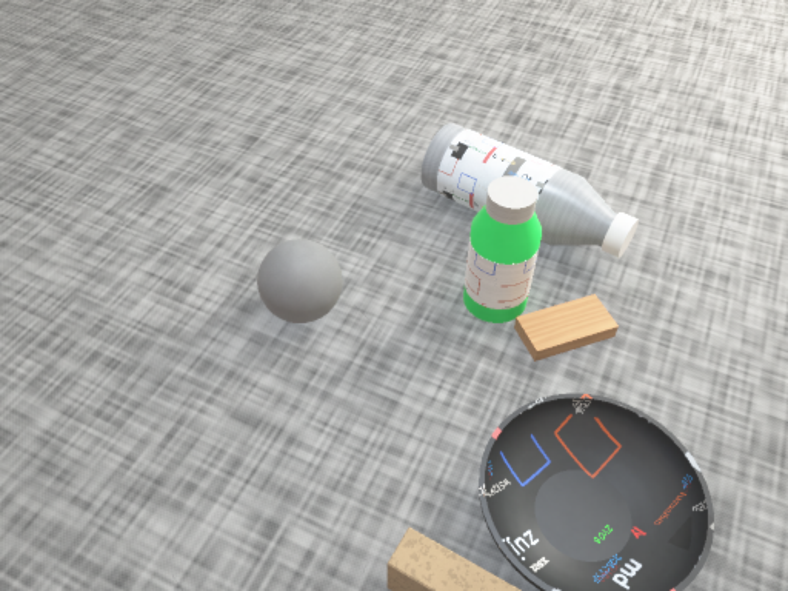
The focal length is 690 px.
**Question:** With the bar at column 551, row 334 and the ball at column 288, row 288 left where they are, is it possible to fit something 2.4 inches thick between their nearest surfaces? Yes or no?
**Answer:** Yes

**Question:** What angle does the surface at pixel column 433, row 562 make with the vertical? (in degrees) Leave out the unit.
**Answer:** 90

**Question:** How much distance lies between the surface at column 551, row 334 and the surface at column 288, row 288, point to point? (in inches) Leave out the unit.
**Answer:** 6.9

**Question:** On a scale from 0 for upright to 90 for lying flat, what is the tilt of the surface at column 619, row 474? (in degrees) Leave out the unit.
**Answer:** 66

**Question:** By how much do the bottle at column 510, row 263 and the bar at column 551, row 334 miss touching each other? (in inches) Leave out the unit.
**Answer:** 0.2

